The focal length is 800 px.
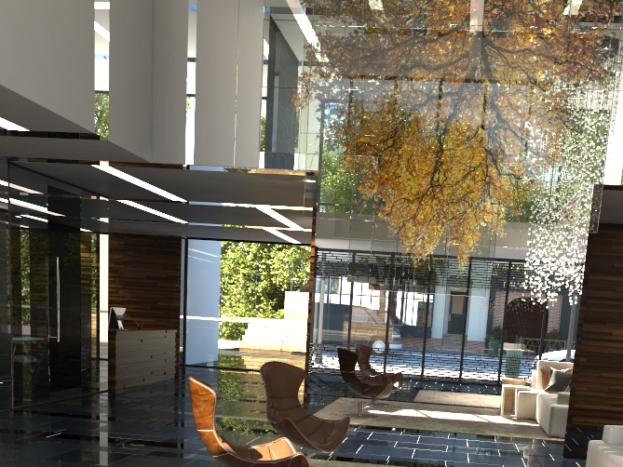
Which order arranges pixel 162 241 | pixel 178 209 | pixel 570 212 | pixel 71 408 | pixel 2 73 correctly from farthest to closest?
pixel 162 241, pixel 178 209, pixel 71 408, pixel 570 212, pixel 2 73

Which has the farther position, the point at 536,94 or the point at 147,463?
the point at 536,94

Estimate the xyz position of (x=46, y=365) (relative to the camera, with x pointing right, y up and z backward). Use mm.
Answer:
(-3388, -1651, -10434)

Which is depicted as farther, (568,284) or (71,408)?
(71,408)

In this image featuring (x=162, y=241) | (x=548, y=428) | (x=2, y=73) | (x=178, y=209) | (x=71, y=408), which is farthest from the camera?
(x=162, y=241)

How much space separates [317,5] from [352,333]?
10.0 ft

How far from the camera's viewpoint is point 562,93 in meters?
7.65

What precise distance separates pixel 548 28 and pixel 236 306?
11742 mm

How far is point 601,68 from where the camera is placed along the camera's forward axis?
299 inches

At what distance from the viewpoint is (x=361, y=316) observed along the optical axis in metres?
8.68

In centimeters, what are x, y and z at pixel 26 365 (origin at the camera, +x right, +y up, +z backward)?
(-347, -158, -998)

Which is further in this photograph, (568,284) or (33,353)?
(33,353)

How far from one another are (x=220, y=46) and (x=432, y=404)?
4.27 metres

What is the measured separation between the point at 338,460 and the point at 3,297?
458 cm

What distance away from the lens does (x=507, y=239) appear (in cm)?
849

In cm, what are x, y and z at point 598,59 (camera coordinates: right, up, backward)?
(251, 147, -762)

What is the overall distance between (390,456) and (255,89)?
4.04m

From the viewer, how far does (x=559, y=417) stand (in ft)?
26.9

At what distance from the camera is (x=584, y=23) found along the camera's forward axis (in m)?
7.68

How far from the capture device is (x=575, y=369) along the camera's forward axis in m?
11.0

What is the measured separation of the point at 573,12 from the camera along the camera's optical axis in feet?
25.3

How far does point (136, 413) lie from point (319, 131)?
420cm

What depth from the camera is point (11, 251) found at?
9.83 meters
